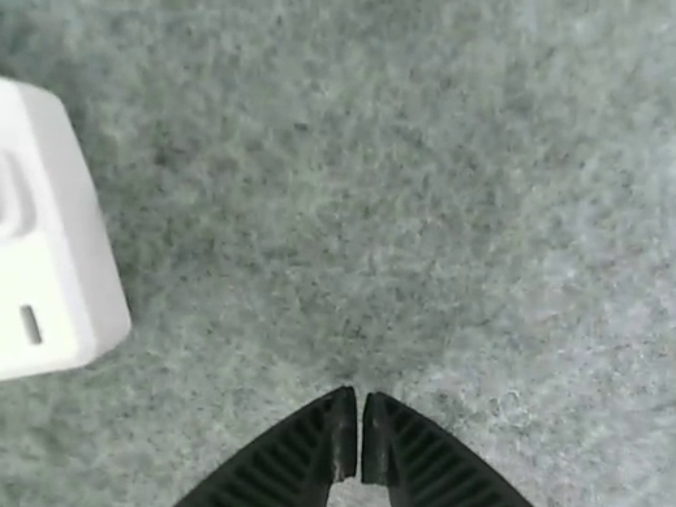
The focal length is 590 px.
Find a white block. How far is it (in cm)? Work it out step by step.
Pixel: (31, 260)
Endpoints: (54, 95), (54, 372)
Apparent size = 372 − 95 = 277 px
Actual size ≈ 5.9 cm
Depth = focal length × actual size / apparent size = 590 × 5.9 / 277 = 12.6 cm
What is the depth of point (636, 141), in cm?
15.0
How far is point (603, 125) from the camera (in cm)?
14.8
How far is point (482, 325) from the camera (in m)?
0.16
